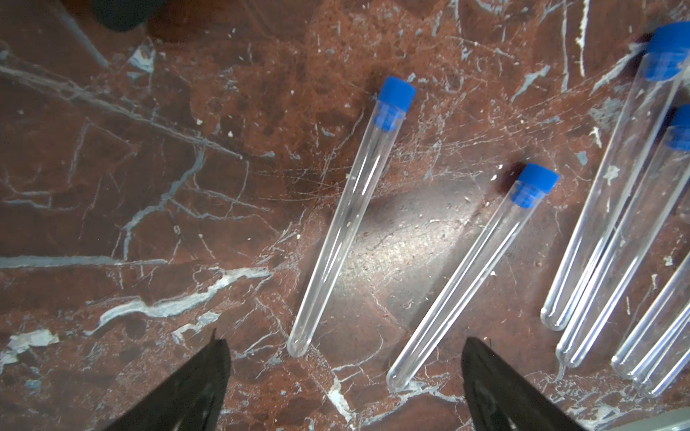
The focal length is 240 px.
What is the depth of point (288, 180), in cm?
13.1
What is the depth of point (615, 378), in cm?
18.7
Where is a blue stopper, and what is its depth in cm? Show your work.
Pixel: (396, 94)
Edges: (382, 86), (412, 100)
Apparent span = √((412 − 382)² + (100 − 86)²) = 33 px
Physical span ≈ 1.5 cm
Distance = focal length × physical span ÷ apparent span = 240 × 1.5 ÷ 33 = 10.9 cm
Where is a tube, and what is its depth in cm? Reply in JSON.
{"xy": [616, 166], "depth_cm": 13.6}
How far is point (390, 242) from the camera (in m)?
0.14
